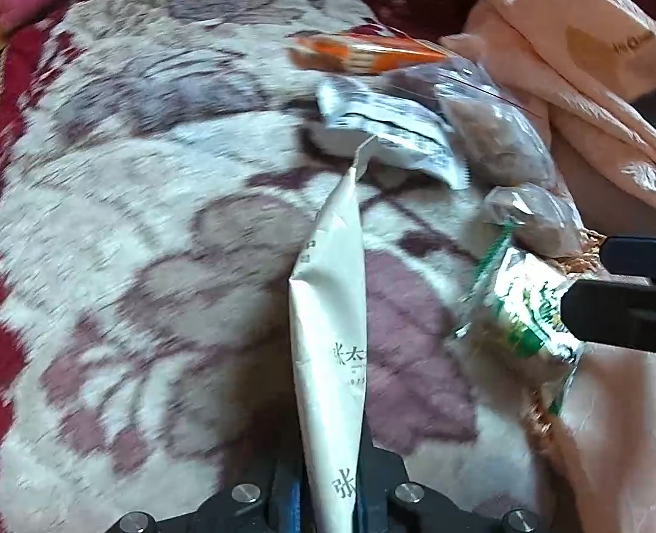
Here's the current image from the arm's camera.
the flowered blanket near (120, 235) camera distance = 145 millimeters.
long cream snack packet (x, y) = (332, 306)
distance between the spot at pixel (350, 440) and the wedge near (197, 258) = No wedge in this image.
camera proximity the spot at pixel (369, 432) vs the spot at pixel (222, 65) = The spot at pixel (369, 432).
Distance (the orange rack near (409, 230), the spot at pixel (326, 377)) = Not in the image.
